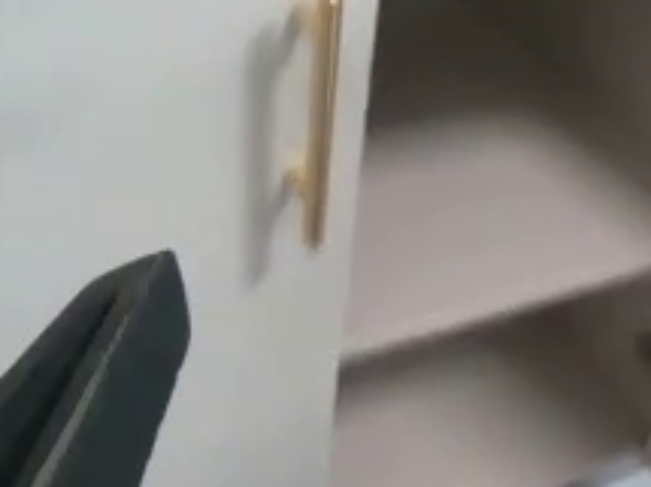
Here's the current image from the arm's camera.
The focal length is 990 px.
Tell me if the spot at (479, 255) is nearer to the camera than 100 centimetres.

yes

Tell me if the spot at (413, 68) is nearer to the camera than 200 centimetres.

yes

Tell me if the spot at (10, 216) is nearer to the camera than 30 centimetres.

no

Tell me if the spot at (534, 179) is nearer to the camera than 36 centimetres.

no

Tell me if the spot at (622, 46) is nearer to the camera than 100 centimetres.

yes

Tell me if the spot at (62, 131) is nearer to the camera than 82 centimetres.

yes

